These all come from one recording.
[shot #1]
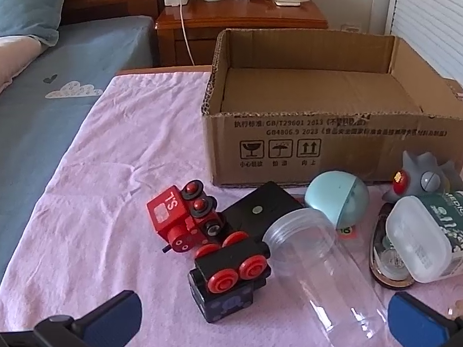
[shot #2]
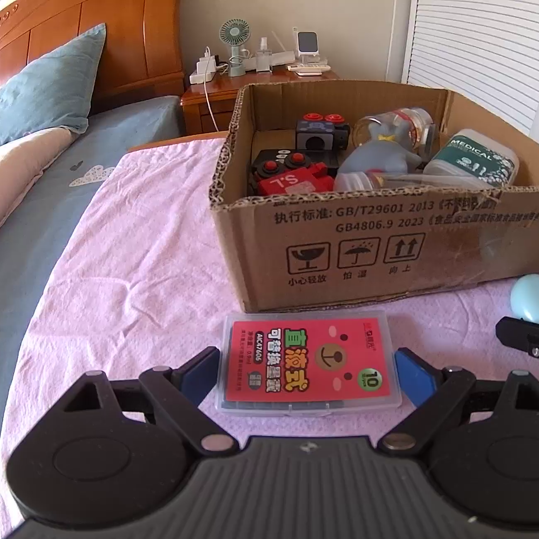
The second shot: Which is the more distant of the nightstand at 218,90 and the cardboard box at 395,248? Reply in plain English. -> I think the nightstand.
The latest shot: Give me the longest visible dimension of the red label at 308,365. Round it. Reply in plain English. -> It comes to about 7 centimetres.
